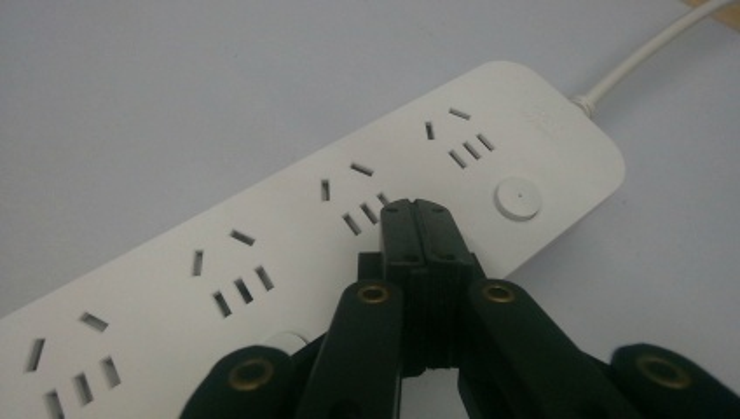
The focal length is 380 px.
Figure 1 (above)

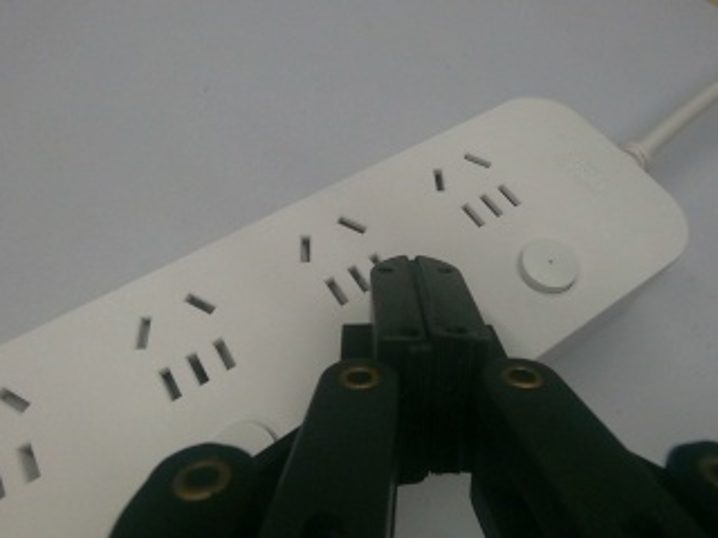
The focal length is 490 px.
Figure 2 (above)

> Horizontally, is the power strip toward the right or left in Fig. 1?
right
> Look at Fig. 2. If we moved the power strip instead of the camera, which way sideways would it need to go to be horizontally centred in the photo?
right
